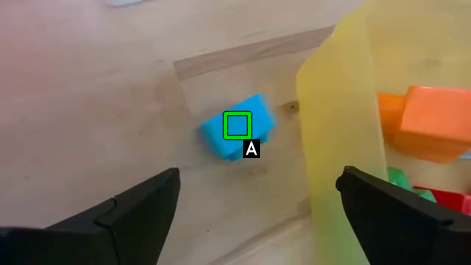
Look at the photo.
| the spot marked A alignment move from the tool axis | Left by 0.4 inches, up by 0.8 inches. |
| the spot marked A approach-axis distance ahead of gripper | 0.5 inches. |
